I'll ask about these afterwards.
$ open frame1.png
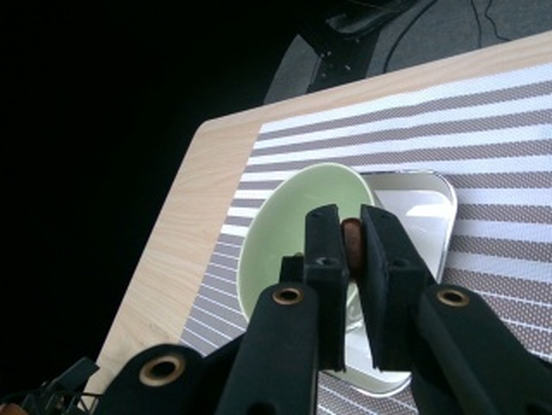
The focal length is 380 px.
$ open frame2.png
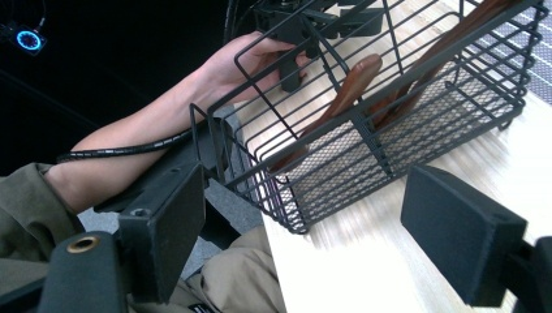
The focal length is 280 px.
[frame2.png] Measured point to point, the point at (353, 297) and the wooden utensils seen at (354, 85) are 17.3 cm apart.
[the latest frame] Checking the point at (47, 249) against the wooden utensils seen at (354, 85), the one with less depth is the wooden utensils seen at (354, 85).
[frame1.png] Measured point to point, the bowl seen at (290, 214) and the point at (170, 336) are 25.3 cm apart.
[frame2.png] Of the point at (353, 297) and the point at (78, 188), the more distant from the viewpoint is the point at (78, 188).
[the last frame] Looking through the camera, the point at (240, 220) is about 105.1 cm away.
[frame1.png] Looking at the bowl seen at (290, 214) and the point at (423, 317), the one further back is the bowl seen at (290, 214).
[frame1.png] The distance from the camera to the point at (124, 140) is 118.4 cm.
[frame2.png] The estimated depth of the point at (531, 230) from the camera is 19.2 cm.
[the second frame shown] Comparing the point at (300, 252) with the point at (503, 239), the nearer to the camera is the point at (503, 239).
